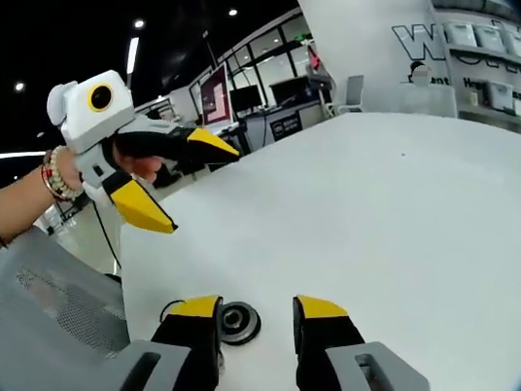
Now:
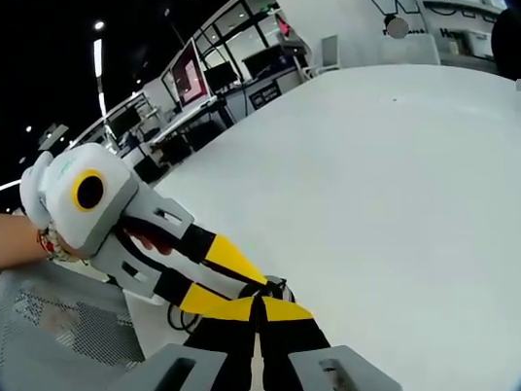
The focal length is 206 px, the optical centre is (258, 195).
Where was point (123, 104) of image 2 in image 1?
[148, 105]
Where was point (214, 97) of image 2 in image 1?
[236, 123]
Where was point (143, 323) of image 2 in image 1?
[136, 319]
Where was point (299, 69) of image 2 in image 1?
[323, 104]
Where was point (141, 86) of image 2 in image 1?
[168, 91]
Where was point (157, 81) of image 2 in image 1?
[185, 90]
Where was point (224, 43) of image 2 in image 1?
[254, 65]
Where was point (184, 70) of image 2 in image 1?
[212, 91]
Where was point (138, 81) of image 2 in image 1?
[166, 87]
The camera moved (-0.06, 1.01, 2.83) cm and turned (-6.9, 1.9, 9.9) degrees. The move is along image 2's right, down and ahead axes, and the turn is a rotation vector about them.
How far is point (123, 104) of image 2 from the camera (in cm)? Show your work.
In image 1: (148, 105)
Lens distortion: too large to triangulate
Estimated depth ≈ 368.6 cm
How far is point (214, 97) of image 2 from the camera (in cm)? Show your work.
In image 1: (236, 123)
Lens distortion: too large to triangulate
Estimated depth ≈ 62.7 cm
